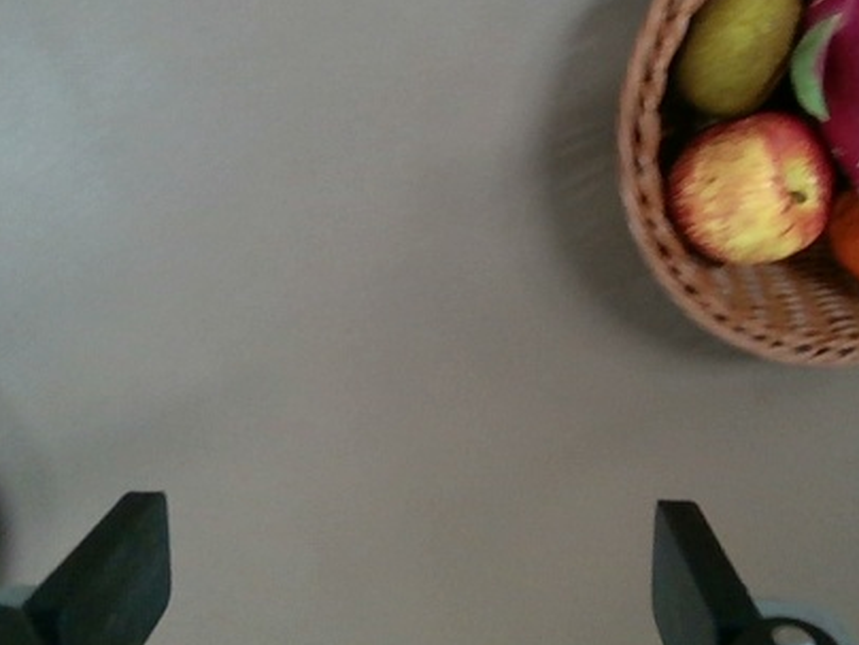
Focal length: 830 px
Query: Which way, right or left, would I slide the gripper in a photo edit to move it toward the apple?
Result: Right
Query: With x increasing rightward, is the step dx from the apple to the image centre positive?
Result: No
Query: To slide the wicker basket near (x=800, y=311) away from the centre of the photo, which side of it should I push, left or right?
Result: Left
